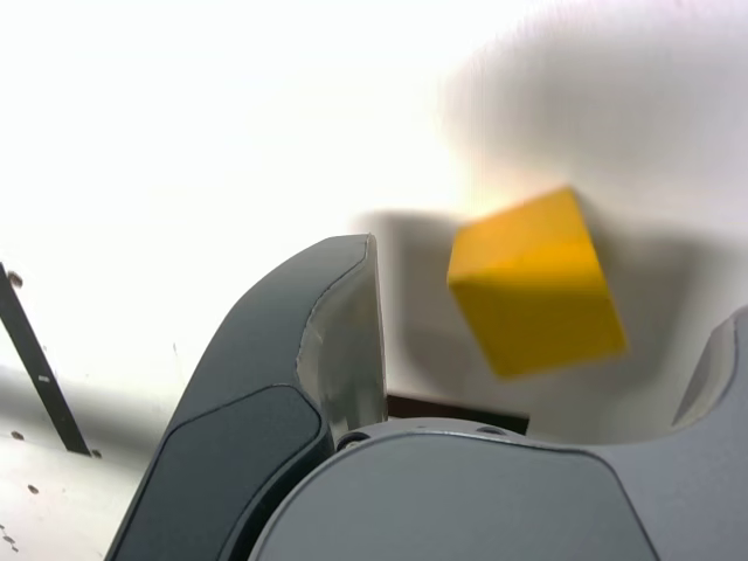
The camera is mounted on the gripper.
The depth of the yellow cube is 129 mm.
The yellow cube at (537, 284) and the thin black strip at (41, 366) sit about 286 mm from each other.
The breadth of the yellow cube is about 40 mm.
The thin black strip is at a depth of 270 mm.
